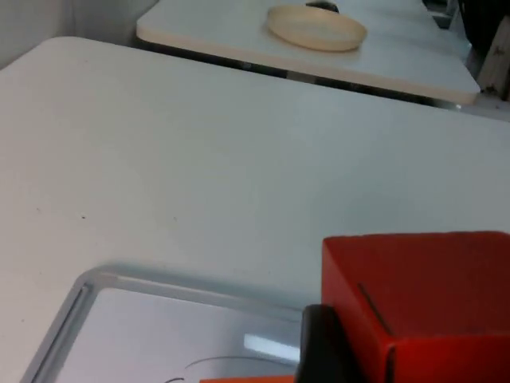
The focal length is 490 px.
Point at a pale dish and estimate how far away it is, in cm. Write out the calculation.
Position in the image: (316, 27)
Opposite edges: (267, 17), (363, 39)
Apparent size = sqrt((363 - 267)^2 + (39 - 17)^2) = 98 px
Real size: about 18.7 cm
Distance from the camera = focal length * real size / apparent size = 490 * 18.7 / 98 = 93.5 cm
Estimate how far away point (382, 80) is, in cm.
84.1
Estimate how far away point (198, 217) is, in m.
0.418
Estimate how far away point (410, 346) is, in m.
0.082
